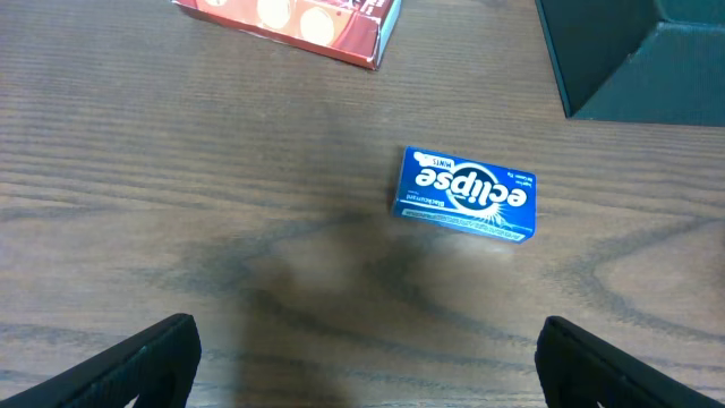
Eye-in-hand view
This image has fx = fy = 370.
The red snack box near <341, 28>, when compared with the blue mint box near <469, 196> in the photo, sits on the left.
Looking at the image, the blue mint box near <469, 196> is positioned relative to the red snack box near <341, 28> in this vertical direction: down.
